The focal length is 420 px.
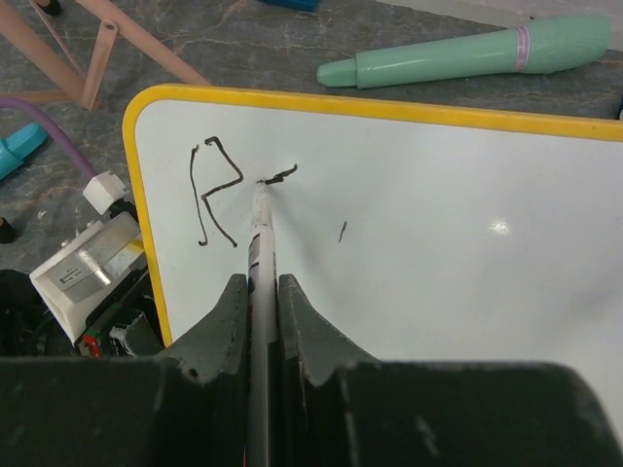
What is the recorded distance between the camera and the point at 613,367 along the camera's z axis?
19.4cm

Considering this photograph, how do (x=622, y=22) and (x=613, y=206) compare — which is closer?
(x=613, y=206)

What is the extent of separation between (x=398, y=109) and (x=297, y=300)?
0.276ft

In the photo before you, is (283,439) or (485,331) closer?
(283,439)

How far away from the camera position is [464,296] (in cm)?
19.2

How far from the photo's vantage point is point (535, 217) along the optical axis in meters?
0.167

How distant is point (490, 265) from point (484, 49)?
270 mm

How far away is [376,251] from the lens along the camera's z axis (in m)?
0.189

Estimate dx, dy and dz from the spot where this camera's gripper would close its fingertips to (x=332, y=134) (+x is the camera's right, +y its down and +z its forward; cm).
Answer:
(2.4, -5.6, 1.8)

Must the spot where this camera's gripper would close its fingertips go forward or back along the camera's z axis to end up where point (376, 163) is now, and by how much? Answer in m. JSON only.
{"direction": "forward", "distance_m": 0.021}

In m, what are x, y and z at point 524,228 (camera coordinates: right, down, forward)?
(0.081, -0.002, 0.170)

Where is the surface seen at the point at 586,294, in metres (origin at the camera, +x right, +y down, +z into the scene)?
(0.110, 0.024, 0.179)

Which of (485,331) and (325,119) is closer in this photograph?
(325,119)

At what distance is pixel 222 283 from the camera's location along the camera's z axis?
220 millimetres

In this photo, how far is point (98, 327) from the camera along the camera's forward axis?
0.227 metres

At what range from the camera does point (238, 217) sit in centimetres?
19.6

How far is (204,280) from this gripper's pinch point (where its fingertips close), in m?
0.085

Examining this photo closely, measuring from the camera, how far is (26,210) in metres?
0.396

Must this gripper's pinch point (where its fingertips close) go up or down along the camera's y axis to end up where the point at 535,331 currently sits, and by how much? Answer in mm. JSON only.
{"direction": "down", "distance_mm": 25}

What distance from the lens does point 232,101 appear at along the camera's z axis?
0.167 meters

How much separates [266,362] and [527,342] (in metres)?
0.145

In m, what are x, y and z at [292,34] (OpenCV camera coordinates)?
(-0.020, -0.203, 0.428)

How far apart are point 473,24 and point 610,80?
0.128 m

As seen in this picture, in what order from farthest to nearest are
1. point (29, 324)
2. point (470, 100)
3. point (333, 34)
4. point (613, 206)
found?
point (333, 34)
point (470, 100)
point (29, 324)
point (613, 206)

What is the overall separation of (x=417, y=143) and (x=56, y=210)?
0.374 metres

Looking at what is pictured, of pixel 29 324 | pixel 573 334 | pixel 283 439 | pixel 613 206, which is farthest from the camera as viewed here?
pixel 29 324

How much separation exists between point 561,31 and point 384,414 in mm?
426
